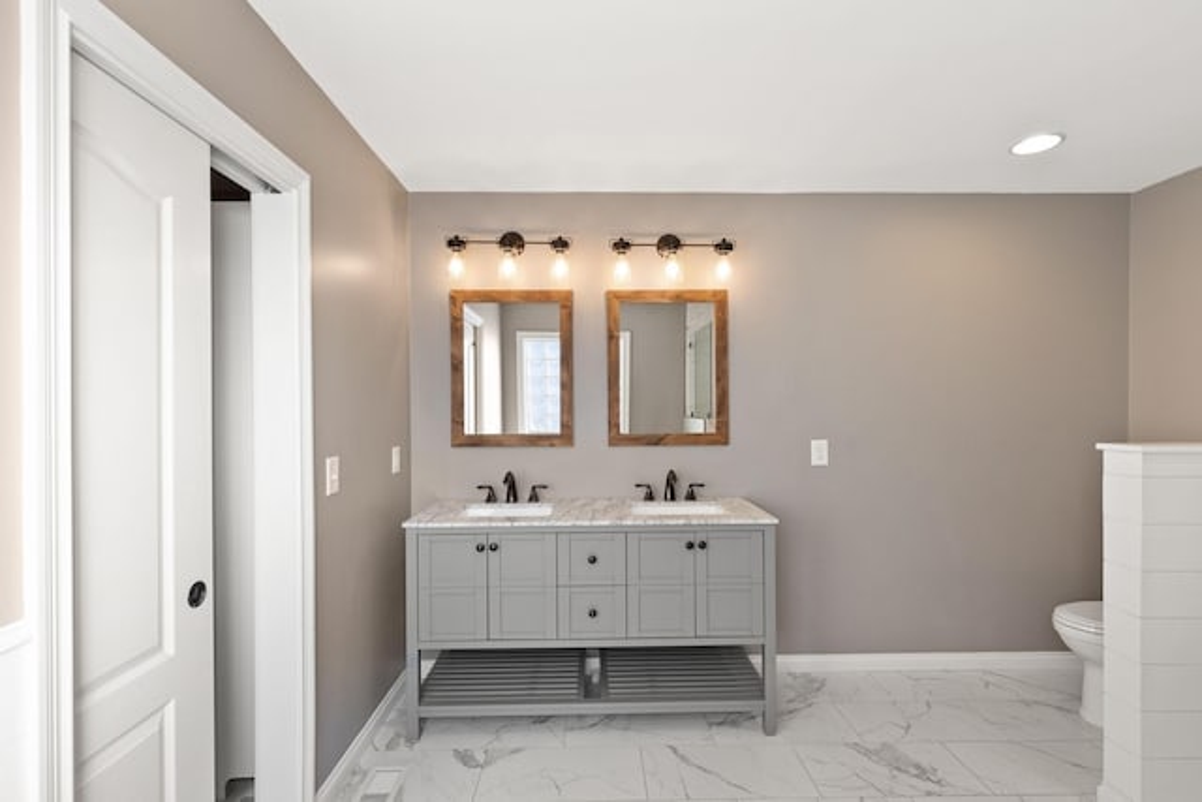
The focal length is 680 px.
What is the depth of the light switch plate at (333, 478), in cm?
228.9
